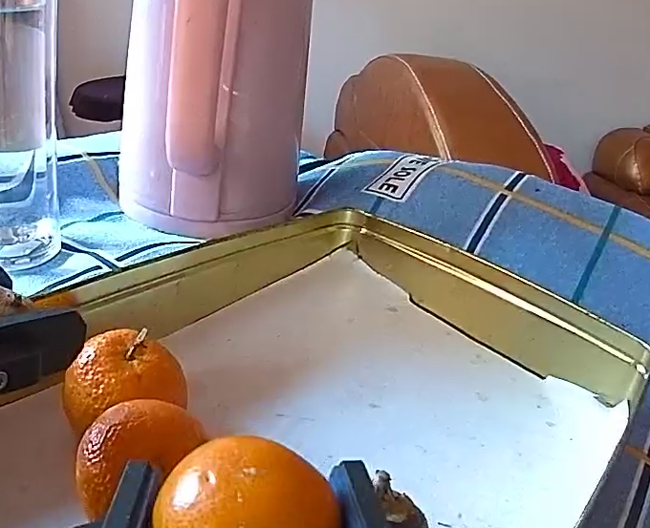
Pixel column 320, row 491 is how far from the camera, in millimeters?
97
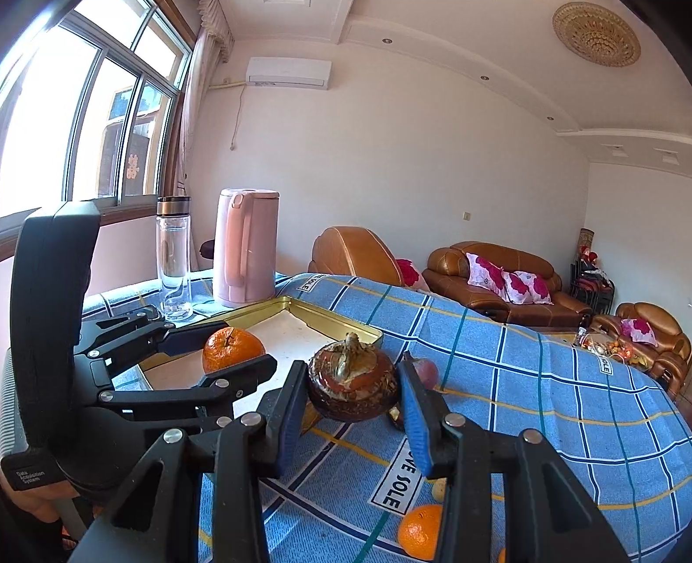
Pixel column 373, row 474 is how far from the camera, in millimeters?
192
